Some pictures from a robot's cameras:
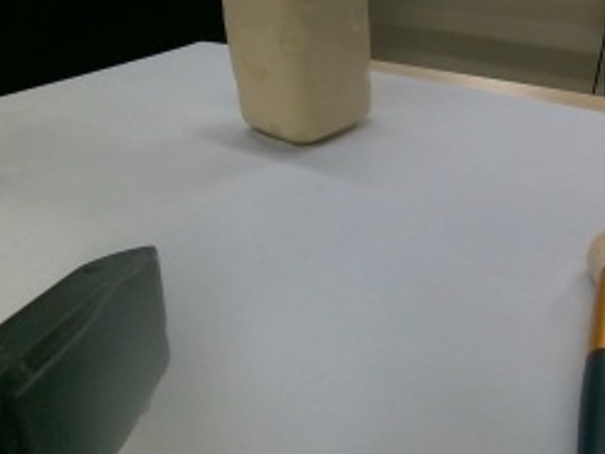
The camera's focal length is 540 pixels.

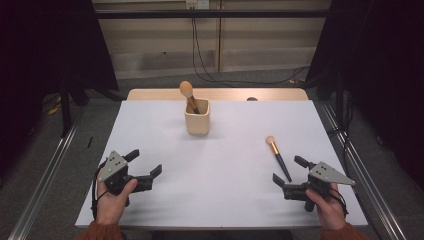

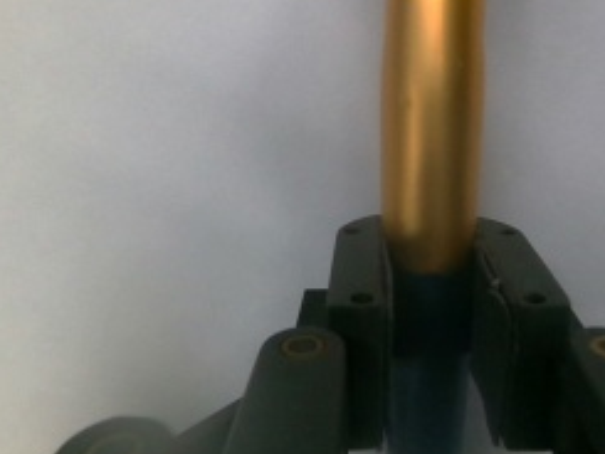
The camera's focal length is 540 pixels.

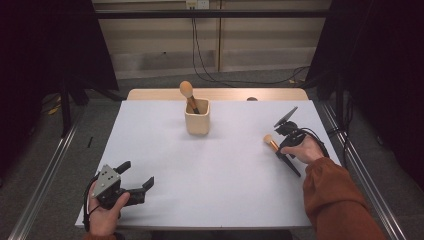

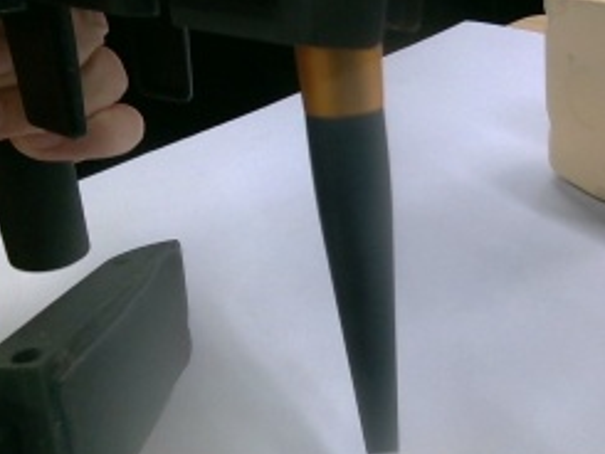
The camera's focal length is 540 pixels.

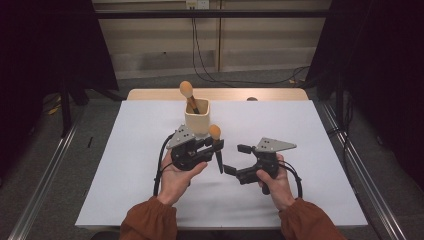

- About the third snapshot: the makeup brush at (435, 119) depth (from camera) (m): 0.072
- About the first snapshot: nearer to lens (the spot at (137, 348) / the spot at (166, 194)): spot at (137, 348)
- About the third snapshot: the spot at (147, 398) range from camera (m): 0.130
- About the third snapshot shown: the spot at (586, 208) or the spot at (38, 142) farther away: spot at (38, 142)
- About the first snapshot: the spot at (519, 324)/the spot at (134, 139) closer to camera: spot at (519, 324)
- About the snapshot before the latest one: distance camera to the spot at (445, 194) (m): 0.319
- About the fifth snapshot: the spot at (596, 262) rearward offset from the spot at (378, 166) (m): 0.130
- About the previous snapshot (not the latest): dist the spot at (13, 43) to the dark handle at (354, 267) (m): 0.085
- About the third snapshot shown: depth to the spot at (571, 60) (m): 0.101
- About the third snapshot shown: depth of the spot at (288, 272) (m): 0.119
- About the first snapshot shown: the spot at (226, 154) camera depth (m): 0.389
